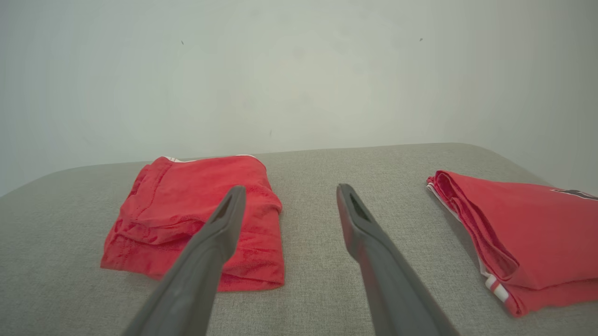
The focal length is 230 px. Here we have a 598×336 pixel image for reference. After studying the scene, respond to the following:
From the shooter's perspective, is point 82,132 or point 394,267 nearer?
point 394,267

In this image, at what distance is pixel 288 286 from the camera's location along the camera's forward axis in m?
0.209

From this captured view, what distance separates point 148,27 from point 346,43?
487 mm

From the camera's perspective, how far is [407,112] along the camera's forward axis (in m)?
0.607

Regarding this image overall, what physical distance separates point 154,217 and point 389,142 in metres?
0.604

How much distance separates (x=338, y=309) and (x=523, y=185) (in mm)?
274

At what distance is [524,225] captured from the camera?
20.2 centimetres

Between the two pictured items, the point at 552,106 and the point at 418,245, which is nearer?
the point at 418,245

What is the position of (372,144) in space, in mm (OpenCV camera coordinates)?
(206, -117, 653)

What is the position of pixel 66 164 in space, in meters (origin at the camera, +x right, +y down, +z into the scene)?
(-0.784, -0.067, 0.734)

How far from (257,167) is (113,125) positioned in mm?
633

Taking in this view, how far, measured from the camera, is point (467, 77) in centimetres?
56.2

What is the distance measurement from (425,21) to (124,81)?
0.777m

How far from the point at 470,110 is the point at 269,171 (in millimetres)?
568

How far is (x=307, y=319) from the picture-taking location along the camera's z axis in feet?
0.608

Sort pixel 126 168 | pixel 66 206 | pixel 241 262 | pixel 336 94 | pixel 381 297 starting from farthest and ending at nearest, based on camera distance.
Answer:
pixel 336 94 → pixel 126 168 → pixel 66 206 → pixel 241 262 → pixel 381 297

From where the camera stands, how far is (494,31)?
512mm

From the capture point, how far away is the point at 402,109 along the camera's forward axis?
0.605 metres

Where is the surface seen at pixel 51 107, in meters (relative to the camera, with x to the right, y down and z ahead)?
(-0.750, -0.233, 0.650)

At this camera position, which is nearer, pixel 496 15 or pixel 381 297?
pixel 381 297

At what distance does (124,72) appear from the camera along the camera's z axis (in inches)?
23.53

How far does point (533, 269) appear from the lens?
173mm

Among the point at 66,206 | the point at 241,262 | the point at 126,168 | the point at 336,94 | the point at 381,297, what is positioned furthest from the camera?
the point at 336,94
